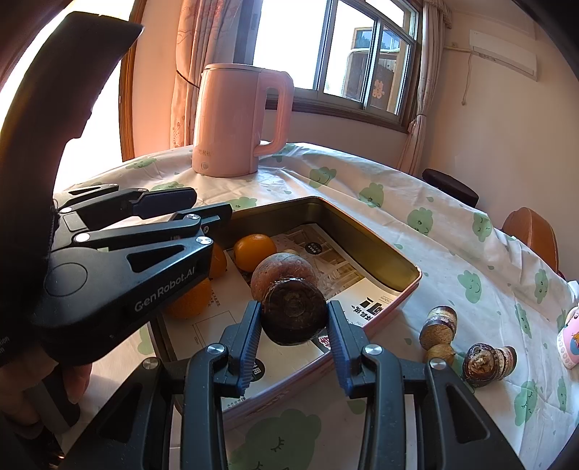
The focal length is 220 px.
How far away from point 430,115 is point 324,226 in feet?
8.306

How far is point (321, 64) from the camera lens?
1044 mm

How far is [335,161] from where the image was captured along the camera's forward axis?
38.5cm

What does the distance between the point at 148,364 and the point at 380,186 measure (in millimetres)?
378

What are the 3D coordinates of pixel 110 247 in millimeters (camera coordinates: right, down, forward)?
(-74, -1, 69)

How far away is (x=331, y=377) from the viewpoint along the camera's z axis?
5.27 inches

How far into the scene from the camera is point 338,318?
0.325ft

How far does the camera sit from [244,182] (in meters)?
0.364

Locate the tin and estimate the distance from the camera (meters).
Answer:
(380, 249), 0.200 meters

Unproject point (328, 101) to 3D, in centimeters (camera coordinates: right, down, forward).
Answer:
(24.7, -100.2, 125.2)

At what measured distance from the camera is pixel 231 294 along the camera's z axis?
180 millimetres

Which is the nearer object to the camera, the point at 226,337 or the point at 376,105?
the point at 226,337

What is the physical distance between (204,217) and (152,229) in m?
0.046

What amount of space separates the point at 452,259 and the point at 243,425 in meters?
0.327

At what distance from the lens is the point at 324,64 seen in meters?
1.051

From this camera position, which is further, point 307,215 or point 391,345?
point 307,215

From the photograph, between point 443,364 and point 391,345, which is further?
point 391,345

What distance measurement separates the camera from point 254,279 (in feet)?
0.505
